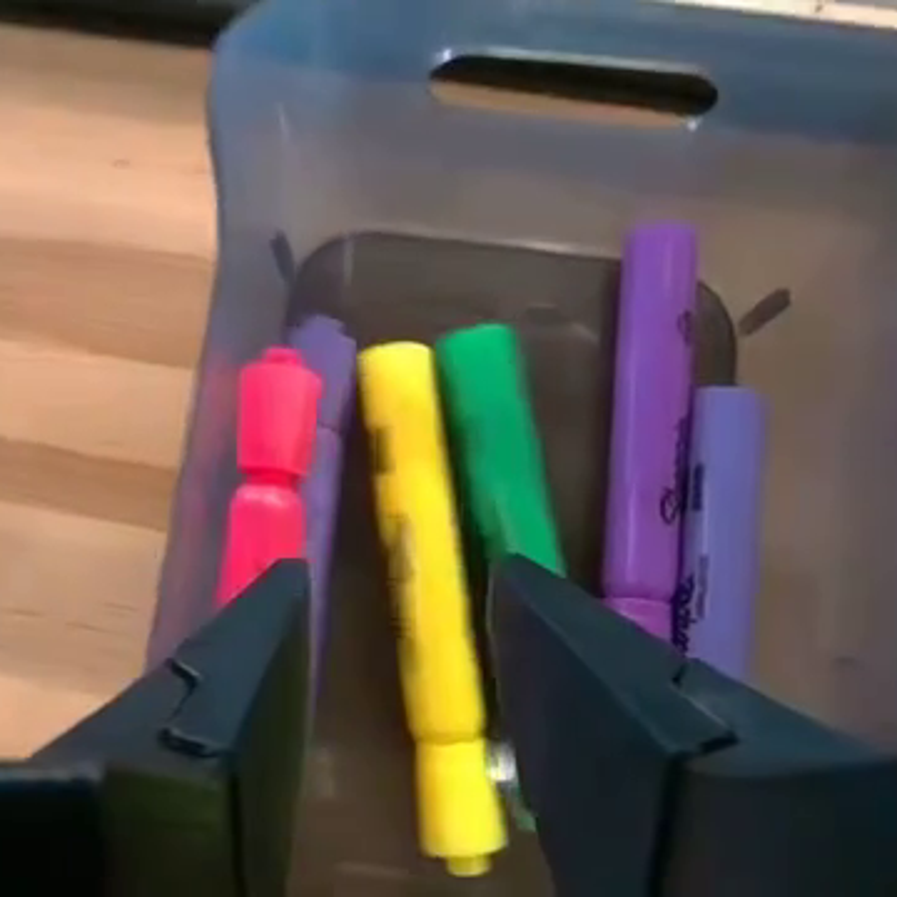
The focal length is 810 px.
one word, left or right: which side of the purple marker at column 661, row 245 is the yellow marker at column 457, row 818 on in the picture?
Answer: left
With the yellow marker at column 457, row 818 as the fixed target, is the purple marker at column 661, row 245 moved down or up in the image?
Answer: down
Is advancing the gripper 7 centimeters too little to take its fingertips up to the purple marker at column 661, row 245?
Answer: yes
